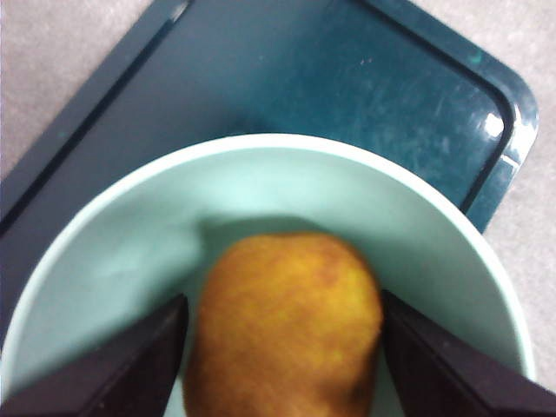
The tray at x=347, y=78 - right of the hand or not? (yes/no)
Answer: yes
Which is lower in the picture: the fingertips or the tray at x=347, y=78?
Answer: the fingertips
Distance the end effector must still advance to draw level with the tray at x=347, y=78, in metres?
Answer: 0.073 metres
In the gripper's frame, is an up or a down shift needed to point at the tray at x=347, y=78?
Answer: up
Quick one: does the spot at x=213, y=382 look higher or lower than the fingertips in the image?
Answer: lower
